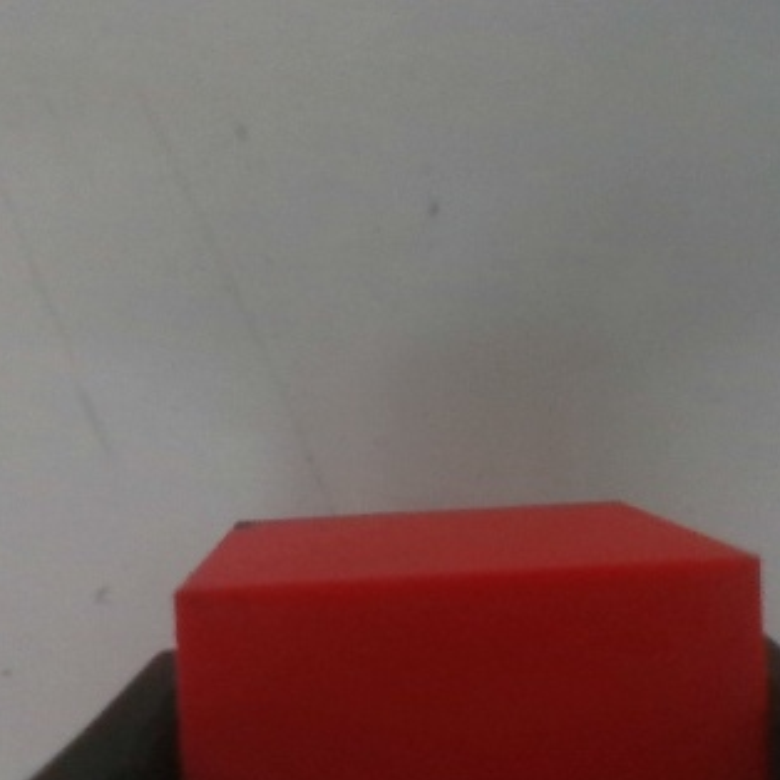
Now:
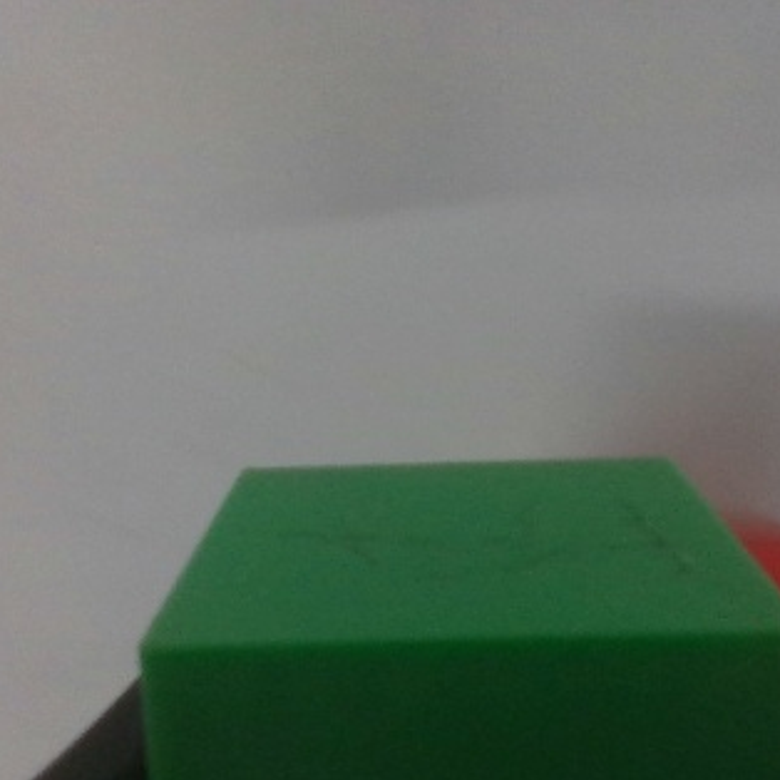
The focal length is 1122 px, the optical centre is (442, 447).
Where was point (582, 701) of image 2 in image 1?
moved
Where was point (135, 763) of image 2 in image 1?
on the gripper
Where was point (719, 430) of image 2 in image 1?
[530, 445]
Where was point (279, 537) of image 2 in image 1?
moved
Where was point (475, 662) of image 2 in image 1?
moved
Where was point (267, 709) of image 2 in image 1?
moved
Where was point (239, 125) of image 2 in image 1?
out of view
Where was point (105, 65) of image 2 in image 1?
out of view
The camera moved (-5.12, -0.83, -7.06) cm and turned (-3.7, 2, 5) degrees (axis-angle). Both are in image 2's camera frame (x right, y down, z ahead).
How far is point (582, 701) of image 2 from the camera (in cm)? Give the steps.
Same point in image 1: it moved, so can't triangulate
Estimated depth ≈ 9.0 cm
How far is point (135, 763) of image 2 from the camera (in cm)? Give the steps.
Same point in image 1: it moves with the camera, so can't triangulate
Estimated depth ≈ 9.2 cm
